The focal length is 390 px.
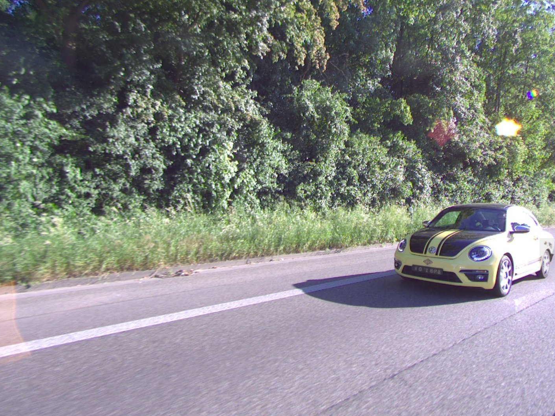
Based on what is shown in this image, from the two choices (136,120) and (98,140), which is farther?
(136,120)

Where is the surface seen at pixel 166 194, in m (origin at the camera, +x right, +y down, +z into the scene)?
(-3.40, -0.39, 11.90)

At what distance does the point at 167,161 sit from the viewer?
462 inches

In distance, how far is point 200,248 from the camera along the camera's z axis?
8.86 m

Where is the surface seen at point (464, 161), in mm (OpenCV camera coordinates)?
(12202, -2937, 25523)

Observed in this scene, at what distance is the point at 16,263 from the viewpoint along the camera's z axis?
650 cm

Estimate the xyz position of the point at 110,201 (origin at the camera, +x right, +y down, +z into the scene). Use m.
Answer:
(-4.63, -0.18, 10.73)

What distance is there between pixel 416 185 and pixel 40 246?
56.8 feet

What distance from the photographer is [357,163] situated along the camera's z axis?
17.1 m

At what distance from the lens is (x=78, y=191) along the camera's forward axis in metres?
10.1

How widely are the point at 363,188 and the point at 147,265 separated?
38.5 feet

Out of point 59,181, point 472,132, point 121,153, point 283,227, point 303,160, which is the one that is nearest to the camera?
point 59,181

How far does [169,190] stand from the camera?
11.9 metres

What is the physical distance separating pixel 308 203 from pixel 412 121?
38.1ft

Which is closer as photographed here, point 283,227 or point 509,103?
point 283,227

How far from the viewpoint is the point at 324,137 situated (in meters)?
16.1

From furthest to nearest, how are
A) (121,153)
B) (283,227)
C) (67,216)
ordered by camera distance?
1. (283,227)
2. (121,153)
3. (67,216)

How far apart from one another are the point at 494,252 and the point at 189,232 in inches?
268

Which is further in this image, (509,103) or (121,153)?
(509,103)

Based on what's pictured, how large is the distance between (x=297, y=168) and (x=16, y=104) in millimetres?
9889

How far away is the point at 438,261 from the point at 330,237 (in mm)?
5186

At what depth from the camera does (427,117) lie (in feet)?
78.4

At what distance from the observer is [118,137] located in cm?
1083
